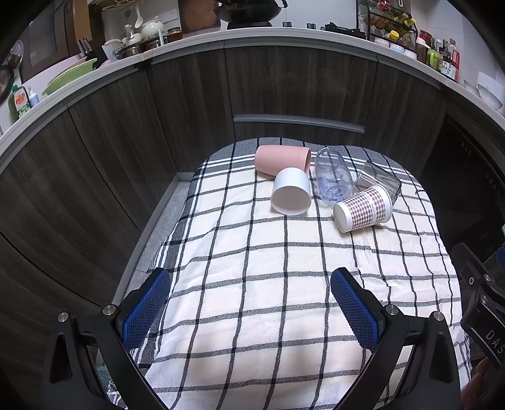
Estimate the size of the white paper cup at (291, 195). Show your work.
True size ≈ 8.5 cm
Endpoints: (291, 167), (291, 215)
Size in the image = 215 - 167 = 48 px
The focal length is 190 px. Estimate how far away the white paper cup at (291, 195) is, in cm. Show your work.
Depth = focal length * true size / size in the image = 190 * 8.5 / 48 = 33.6 cm
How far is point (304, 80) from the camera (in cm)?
60.8
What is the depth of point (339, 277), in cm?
9.7
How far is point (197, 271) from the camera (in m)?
0.284
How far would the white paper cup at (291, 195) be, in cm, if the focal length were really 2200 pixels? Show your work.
Depth = focal length * true size / size in the image = 2200 * 8.5 / 48 = 389.6 cm
